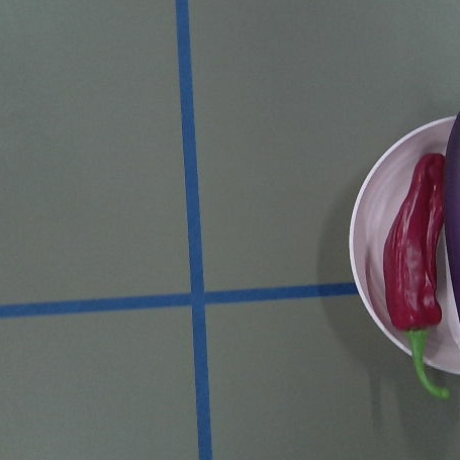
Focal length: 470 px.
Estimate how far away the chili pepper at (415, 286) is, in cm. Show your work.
Physical span ≈ 14.6 cm
Edge pixels: (413, 174), (417, 373)
Apparent span = sqrt((417 - 413)^2 + (373 - 174)^2) = 199 px
Distance from the camera = focal length * physical span / apparent span = 470 * 14.6 / 199 = 34.5 cm
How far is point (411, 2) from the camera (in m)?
0.390
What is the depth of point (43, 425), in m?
0.351
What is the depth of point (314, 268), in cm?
37.2
